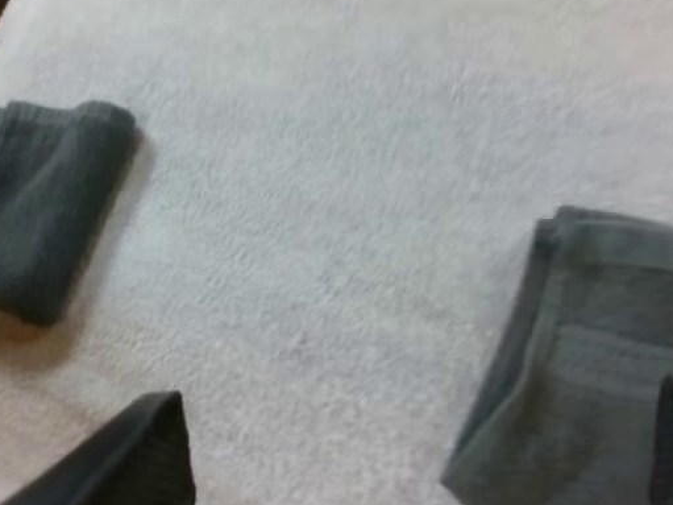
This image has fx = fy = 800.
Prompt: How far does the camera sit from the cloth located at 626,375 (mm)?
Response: 323 mm.

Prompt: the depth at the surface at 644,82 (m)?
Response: 0.381 m.

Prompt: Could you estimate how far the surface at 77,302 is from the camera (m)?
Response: 0.519 m.

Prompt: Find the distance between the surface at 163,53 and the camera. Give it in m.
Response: 0.567 m.

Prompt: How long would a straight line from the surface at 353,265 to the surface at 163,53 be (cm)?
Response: 23.8 cm.

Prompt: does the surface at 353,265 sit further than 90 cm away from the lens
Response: No.

